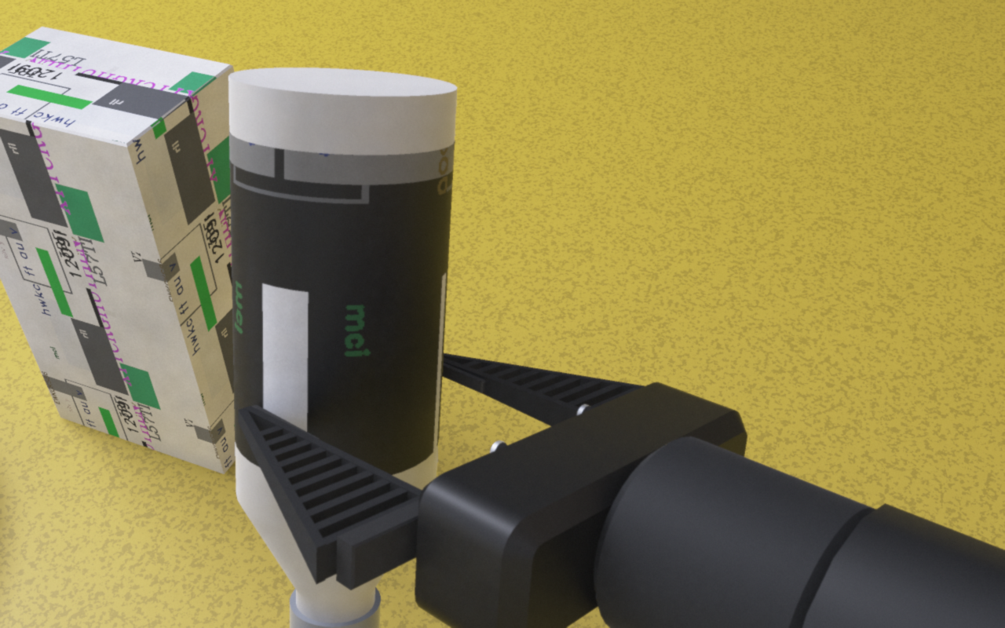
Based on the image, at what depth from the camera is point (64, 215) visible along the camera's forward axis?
1.265 feet

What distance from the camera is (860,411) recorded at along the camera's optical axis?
0.483 meters

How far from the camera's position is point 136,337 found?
418 millimetres

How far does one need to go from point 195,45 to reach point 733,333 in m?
0.489

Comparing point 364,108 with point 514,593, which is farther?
point 364,108

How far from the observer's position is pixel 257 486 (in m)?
0.299

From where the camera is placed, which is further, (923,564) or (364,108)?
(364,108)

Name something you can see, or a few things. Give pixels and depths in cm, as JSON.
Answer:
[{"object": "bottle", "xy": [339, 284], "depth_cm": 27.2}]

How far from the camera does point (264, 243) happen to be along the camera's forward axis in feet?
0.897

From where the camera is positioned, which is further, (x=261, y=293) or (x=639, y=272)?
(x=639, y=272)

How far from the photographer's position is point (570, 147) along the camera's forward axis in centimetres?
66.4

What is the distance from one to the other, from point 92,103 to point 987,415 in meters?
0.411

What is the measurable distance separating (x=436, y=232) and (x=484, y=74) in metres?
0.481

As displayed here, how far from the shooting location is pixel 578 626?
39.9 centimetres

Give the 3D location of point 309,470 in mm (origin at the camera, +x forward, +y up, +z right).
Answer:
(253, -39, -48)

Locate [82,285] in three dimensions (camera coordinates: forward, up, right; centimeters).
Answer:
(41.0, 1.2, -16.8)

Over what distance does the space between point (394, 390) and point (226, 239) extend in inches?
6.28

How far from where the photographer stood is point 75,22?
0.819 metres
